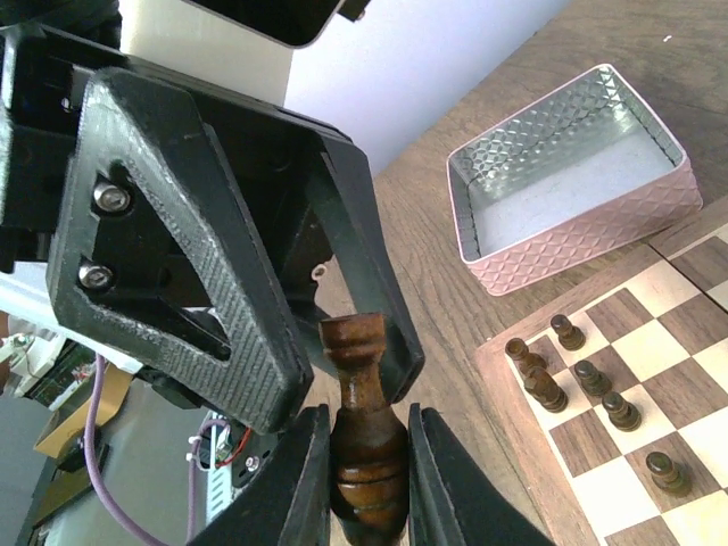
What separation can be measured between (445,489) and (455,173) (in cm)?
45.1

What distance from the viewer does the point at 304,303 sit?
146 mm

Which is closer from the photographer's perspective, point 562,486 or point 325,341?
point 325,341

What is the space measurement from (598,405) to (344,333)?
0.771 ft

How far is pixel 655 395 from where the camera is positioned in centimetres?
24.5

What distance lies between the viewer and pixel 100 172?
96mm

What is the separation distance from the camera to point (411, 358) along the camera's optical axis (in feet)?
0.322

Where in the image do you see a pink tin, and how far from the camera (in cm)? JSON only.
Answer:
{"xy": [580, 228], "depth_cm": 32.8}

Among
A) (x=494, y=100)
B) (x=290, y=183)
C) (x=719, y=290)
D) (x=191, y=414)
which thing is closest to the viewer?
(x=290, y=183)

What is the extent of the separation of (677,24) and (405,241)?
35.2cm

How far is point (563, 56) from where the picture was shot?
542 mm

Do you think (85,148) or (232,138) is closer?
(85,148)

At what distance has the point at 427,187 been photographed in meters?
0.568

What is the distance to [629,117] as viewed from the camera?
0.408 meters

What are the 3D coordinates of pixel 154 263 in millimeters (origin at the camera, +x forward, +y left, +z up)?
(113, 53, 2)

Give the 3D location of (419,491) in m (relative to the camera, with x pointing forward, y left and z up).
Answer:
(0.076, -0.010, -0.038)

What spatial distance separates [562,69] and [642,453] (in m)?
0.458

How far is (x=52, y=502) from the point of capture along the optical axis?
2.527ft
